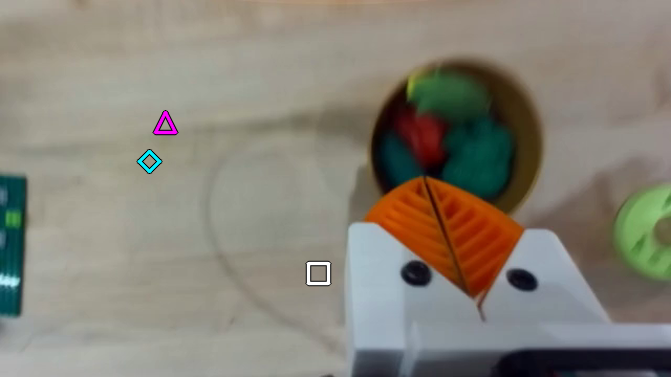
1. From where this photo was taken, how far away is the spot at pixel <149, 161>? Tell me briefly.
417 mm, roughly.
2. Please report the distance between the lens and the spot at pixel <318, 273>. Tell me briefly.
It's 406 mm away.
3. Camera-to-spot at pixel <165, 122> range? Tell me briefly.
Approximately 414 mm.
